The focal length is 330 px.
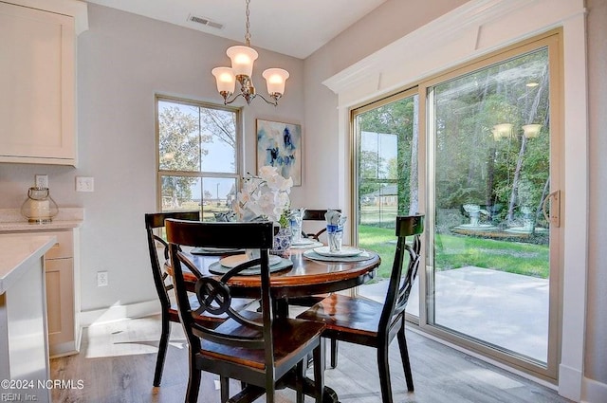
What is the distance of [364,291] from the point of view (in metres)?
3.31

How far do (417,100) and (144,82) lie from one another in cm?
245

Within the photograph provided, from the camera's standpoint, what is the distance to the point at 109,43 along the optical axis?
2.86 metres

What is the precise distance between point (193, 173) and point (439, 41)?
246 centimetres

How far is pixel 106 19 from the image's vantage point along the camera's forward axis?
9.33 ft

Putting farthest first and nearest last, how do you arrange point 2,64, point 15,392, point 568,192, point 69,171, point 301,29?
point 301,29
point 69,171
point 2,64
point 568,192
point 15,392

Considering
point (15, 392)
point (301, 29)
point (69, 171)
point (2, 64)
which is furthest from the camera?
point (301, 29)

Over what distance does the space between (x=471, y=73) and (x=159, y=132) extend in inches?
107

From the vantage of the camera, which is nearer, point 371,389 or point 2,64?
point 371,389

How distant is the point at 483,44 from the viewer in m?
2.10

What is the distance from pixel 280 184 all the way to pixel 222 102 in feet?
7.41

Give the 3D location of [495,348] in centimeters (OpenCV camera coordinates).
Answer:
(125, 95, 212)

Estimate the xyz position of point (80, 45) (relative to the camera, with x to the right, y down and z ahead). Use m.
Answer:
(-1.88, -1.31, 2.74)

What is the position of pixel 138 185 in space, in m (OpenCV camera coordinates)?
(-1.52, -0.15, 3.00)

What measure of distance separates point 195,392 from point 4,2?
287cm

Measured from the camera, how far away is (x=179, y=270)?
4.09ft

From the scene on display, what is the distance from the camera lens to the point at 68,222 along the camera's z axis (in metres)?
2.35

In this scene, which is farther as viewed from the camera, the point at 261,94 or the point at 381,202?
the point at 261,94

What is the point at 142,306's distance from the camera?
299 centimetres

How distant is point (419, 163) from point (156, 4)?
264cm

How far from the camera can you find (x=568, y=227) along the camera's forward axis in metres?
1.72

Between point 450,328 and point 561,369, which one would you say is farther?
point 450,328

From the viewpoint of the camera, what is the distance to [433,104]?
8.36 ft
